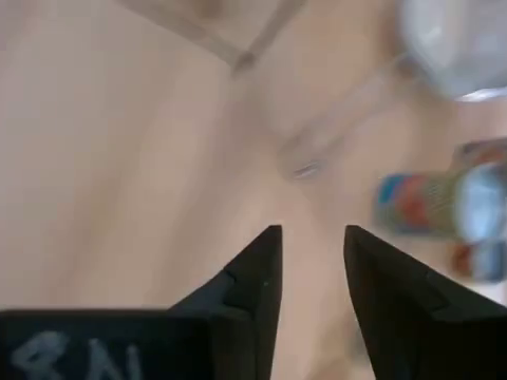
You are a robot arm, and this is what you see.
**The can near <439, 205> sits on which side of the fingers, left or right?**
right

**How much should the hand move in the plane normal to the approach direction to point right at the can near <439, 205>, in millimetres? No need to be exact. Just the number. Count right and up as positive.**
[128, -58]

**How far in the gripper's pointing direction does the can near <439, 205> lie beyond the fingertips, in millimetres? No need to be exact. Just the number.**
172

